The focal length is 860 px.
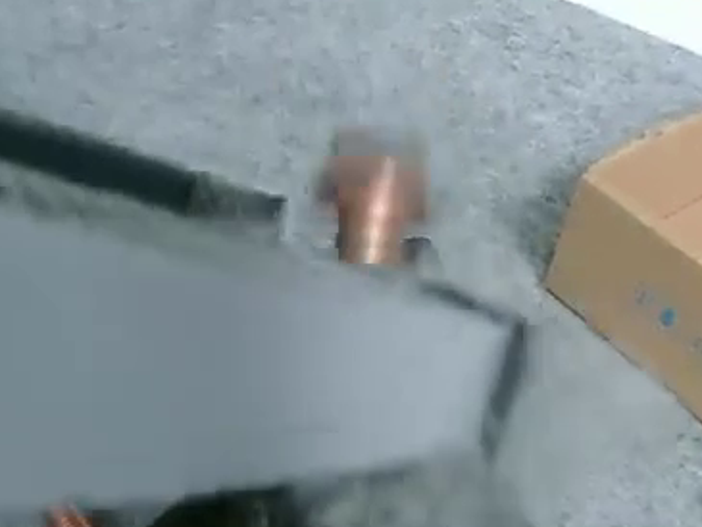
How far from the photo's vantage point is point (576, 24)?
1.489ft

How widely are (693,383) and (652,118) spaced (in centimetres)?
16.9

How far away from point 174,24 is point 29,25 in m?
0.061

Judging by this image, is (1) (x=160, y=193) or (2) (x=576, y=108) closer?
(1) (x=160, y=193)

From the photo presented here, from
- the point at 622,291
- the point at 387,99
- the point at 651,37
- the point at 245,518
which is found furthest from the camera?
the point at 651,37

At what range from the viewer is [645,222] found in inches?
10.09

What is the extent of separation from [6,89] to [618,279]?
250mm

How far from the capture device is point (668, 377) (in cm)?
27.0

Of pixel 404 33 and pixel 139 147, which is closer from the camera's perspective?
pixel 139 147

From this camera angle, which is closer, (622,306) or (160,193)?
(160,193)

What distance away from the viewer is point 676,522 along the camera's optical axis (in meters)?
0.238

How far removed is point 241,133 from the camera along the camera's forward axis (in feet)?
1.156

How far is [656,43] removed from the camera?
44.9 cm

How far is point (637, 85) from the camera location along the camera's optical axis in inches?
16.25

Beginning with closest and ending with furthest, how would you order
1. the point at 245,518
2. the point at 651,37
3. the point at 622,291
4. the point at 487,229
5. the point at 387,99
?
the point at 245,518, the point at 622,291, the point at 487,229, the point at 387,99, the point at 651,37

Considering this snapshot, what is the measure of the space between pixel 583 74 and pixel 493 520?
347 millimetres

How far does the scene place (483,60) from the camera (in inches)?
16.33

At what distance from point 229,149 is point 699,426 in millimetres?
199

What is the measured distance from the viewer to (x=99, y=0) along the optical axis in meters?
0.414

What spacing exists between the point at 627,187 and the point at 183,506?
226 millimetres

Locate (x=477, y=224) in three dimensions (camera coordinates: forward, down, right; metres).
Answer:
(0.326, -0.015, 0.048)

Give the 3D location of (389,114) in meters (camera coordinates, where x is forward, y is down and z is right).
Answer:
(0.372, -0.063, 0.017)

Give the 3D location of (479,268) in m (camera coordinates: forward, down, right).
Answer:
(0.308, 0.002, 0.046)
